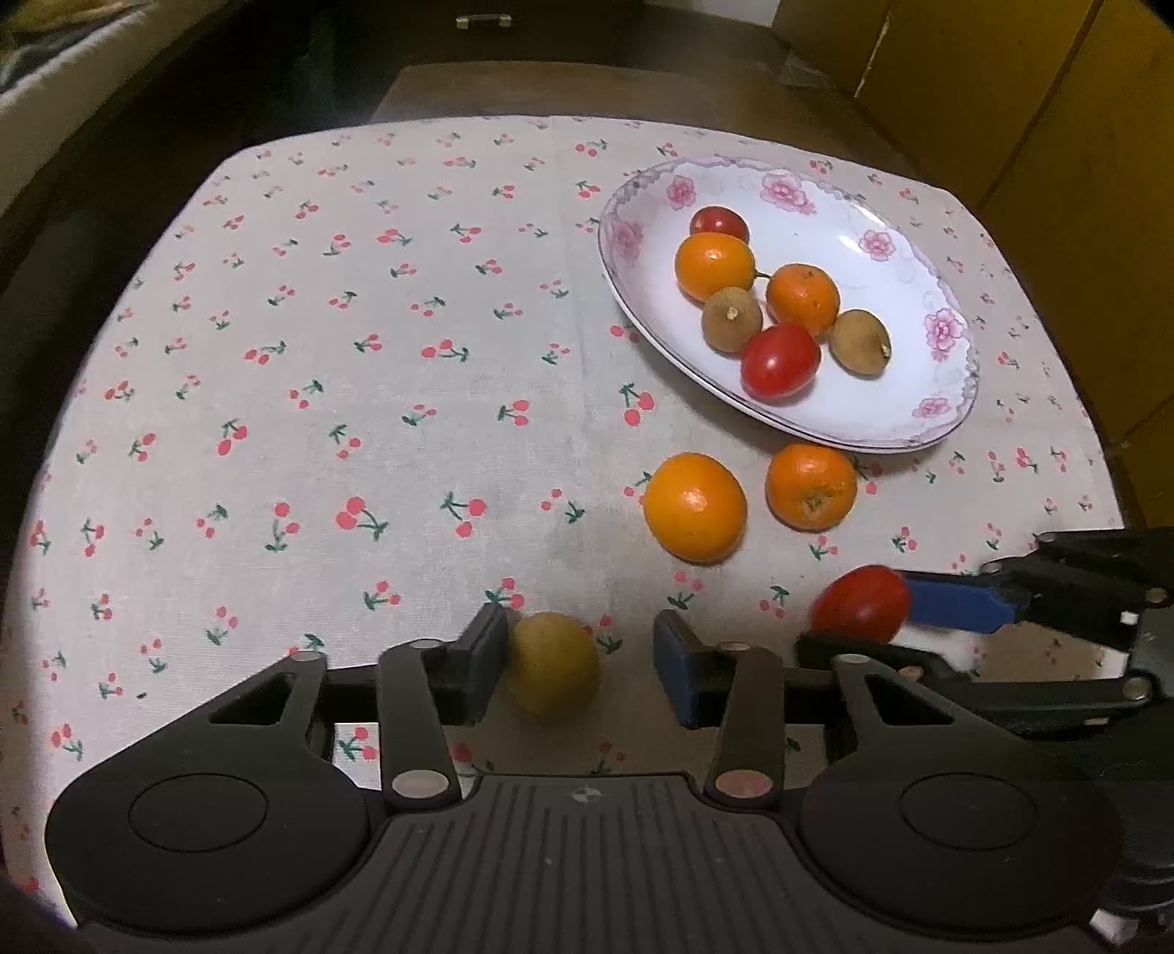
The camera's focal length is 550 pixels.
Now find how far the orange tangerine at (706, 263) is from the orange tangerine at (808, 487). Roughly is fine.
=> approximately 103 mm
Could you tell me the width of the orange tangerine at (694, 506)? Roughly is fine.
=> approximately 34 mm
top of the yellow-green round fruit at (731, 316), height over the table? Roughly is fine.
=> approximately 32 mm
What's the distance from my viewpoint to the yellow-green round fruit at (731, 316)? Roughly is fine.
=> approximately 202 mm
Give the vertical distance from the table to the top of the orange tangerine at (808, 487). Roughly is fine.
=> approximately 29 mm
